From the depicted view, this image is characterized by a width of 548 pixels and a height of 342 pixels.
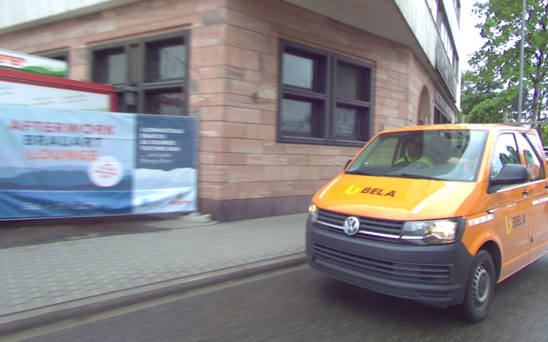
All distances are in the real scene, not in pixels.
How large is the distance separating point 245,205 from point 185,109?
7.37 feet

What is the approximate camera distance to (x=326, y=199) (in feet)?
14.1

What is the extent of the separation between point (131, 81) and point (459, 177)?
7.22 meters

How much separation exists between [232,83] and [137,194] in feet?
8.83

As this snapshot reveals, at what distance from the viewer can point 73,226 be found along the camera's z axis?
666 cm

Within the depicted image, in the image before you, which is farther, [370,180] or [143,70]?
[143,70]

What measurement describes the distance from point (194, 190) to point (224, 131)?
4.15 ft

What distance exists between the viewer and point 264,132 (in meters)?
7.86

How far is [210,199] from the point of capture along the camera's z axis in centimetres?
746

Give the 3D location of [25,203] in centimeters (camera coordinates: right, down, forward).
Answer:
(-408, 51, 629)

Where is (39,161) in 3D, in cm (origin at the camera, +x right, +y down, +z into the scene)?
(-391, -15, 636)

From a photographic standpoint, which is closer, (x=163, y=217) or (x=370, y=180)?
(x=370, y=180)

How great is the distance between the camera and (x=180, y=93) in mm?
8186

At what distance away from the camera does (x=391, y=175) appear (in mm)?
4111

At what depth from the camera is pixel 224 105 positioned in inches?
286

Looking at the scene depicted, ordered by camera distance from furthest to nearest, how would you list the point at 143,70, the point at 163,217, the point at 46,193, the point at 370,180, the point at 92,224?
the point at 143,70 > the point at 163,217 > the point at 92,224 > the point at 46,193 > the point at 370,180

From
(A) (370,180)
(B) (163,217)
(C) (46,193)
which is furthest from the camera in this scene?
(B) (163,217)

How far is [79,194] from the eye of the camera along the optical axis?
6613 millimetres

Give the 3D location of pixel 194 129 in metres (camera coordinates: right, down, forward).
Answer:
(-1.55, -0.78, 7.42)

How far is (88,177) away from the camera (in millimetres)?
6684

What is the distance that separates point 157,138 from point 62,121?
62.2 inches

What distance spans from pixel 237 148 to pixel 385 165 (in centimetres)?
355
